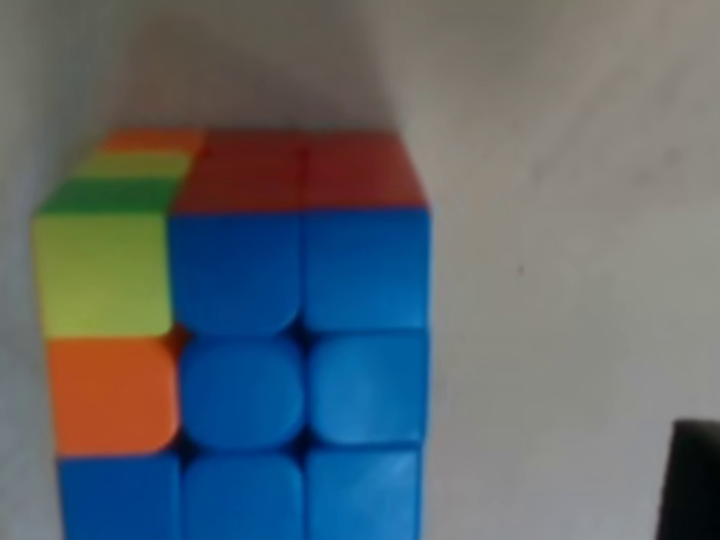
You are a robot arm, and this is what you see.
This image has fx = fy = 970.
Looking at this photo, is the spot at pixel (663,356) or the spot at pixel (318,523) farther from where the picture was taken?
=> the spot at pixel (663,356)
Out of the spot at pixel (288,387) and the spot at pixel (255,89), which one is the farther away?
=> the spot at pixel (255,89)
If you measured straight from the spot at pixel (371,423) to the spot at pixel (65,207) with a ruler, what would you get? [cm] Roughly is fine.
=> 6 centimetres
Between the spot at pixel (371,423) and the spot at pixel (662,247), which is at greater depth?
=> the spot at pixel (662,247)
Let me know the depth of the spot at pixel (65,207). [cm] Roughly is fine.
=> 14 centimetres
